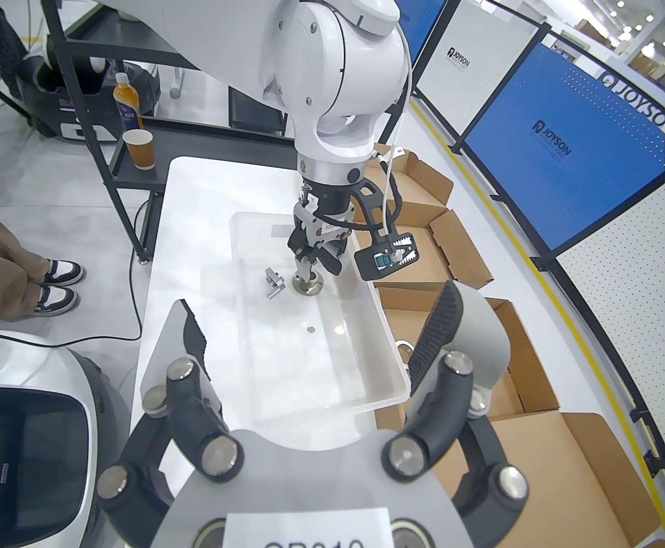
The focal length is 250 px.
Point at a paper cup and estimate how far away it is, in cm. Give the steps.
Pixel: (139, 139)
Edge pixels: (137, 129), (140, 169)
Size in pixels = sqrt((140 - 137)^2 + (169 - 129)^2) = 40 px
True size ≈ 10.9 cm
Depth = focal length * true size / size in pixels = 250 * 10.9 / 40 = 68.1 cm
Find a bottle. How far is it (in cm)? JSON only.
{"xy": [125, 96], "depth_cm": 64.1}
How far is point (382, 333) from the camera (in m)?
0.332
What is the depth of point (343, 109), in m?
0.199
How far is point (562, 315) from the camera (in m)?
1.539
